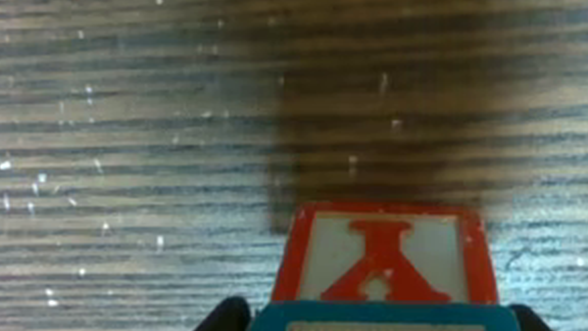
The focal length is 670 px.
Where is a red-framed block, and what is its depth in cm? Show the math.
Position in the image: (395, 252)
Opposite edges: (285, 251), (489, 254)
Apparent span = √((489 - 285)² + (254 - 251)²) = 204 px
Physical span ≈ 3.0 cm
Depth = focal length × physical span / apparent span = 670 × 3.0 / 204 = 9.9 cm
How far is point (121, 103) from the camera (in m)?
0.104
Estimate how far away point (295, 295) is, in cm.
8.6
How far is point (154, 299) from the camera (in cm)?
11.7
